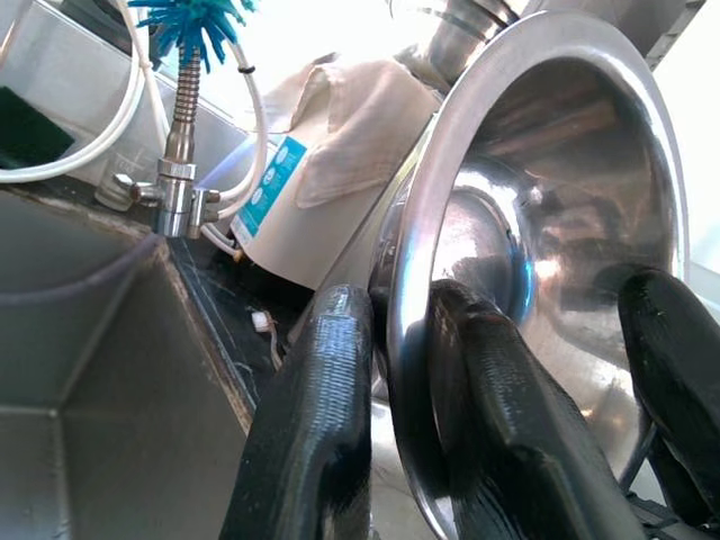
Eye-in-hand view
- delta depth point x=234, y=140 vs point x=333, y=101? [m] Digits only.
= 0.086
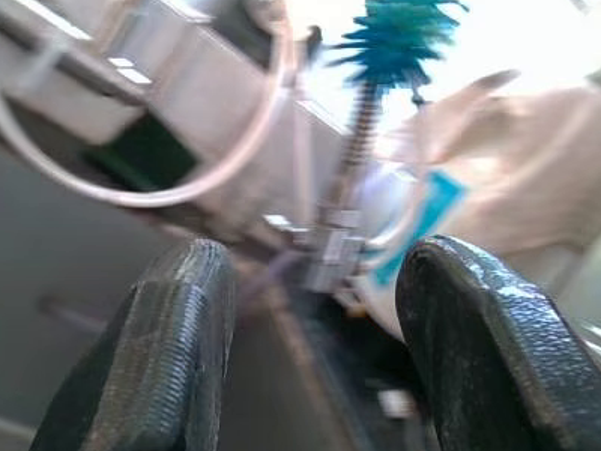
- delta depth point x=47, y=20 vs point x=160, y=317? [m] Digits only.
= 0.308
